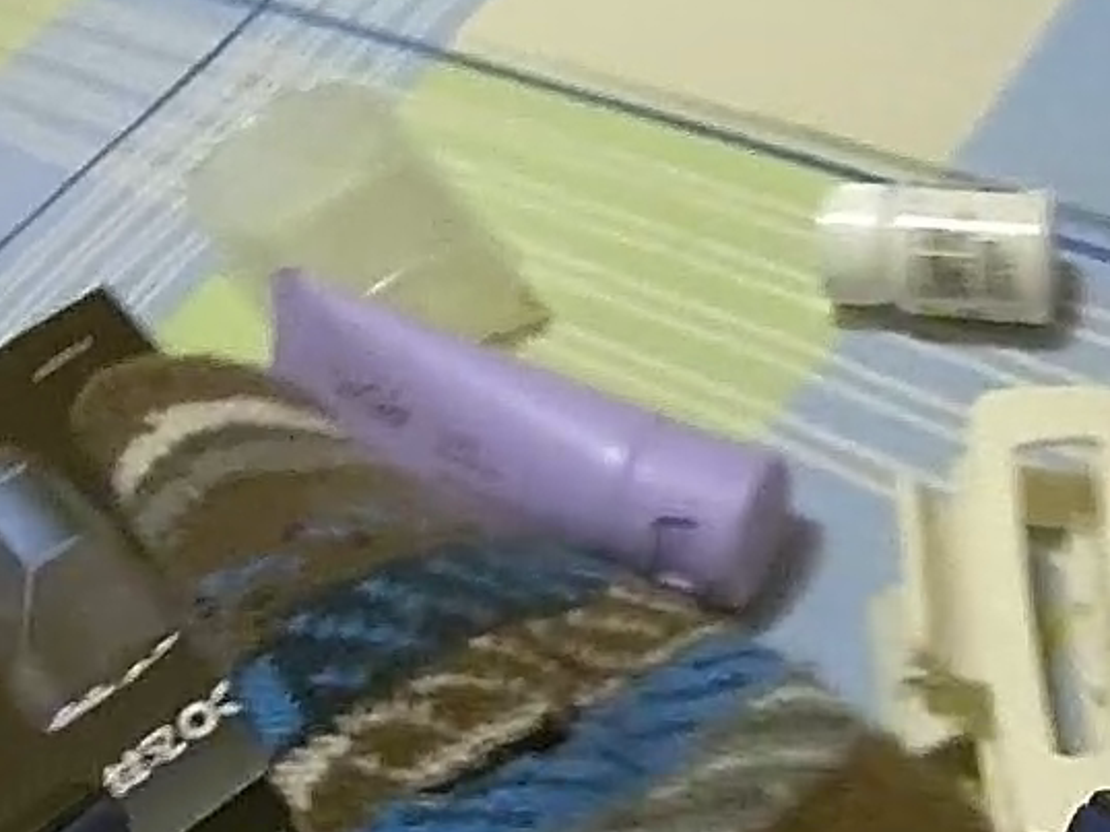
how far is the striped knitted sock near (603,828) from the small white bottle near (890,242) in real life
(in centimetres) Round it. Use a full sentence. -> The small white bottle near (890,242) and the striped knitted sock near (603,828) sit about 14 centimetres from each other.
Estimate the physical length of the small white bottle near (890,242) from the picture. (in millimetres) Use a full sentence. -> The actual length of the small white bottle near (890,242) is close to 47 millimetres.
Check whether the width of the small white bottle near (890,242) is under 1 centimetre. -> nope
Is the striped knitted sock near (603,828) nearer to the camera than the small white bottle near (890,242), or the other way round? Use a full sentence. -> When the small white bottle near (890,242) and the striped knitted sock near (603,828) are compared by distance to the camera, the closer is the striped knitted sock.
